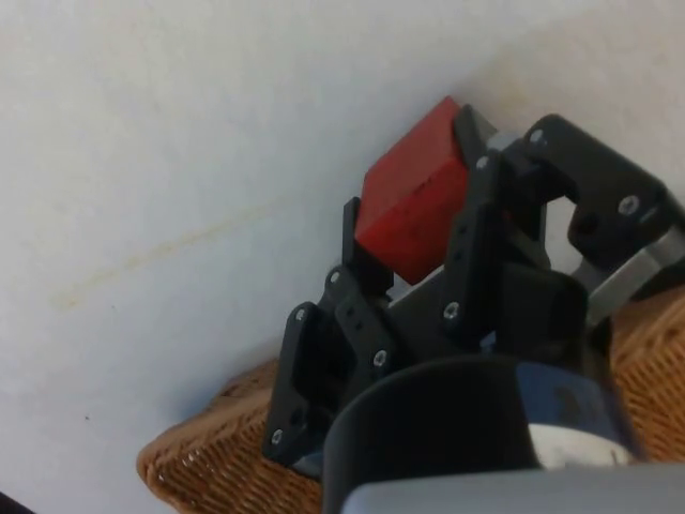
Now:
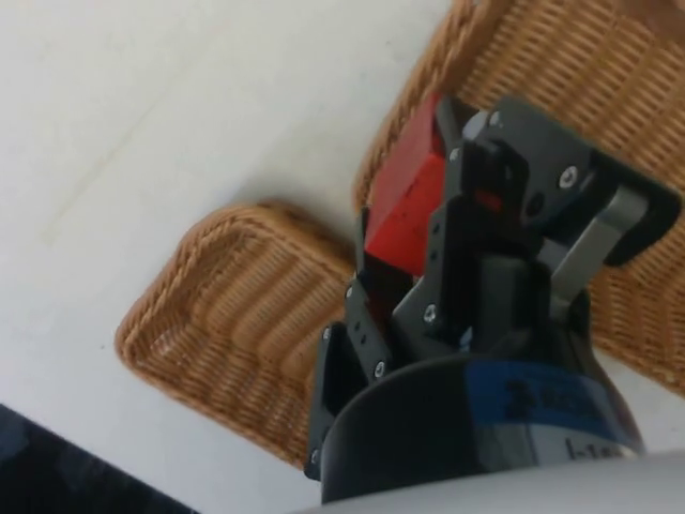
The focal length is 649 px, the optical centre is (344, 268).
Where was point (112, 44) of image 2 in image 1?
[250, 125]
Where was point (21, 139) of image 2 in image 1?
[70, 192]
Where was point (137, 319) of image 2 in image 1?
[183, 443]
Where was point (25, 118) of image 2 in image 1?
[86, 171]
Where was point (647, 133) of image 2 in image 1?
out of view
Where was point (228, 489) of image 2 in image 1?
out of view
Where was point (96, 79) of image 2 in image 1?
[209, 156]
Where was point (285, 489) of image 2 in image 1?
out of view
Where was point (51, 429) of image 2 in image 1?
out of view
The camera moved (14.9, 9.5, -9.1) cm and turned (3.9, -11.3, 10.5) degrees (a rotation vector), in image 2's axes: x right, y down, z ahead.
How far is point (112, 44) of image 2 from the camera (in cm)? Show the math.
Match in image 1: (250, 125)
Lens distortion: small
With the camera's turn undone = (250, 125) rotated by (-3.9, 11.3, -10.5) degrees = (358, 179)
Disparity in x = 358 - 112 = 246 px
Pixels from centre = 358 - 344 = 14 px
Depth = (focal length × move right - pixels from centre × move ahead) / disparity = (649 × 14.9 - 14 × (-9.1)) / 246 = (9670.1 - (-127.4)) / 246 = 9797.5 / 246 = 39.8 cm
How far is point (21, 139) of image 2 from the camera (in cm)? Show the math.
Match in image 1: (70, 192)
Lens distortion: small
With the camera's turn undone = (70, 192) rotated by (-3.9, 11.3, -10.5) degrees = (206, 276)
Disparity in x = 206 - 21 = 185 px
Pixels from centre = 206 - 344 = -138 px
Depth = (focal length × move right - pixels from centre × move ahead) / disparity = (649 × 14.9 - (-138) × (-9.1)) / 185 = (9670.1 - 1255.8) / 185 = 8414.3 / 185 = 45.5 cm
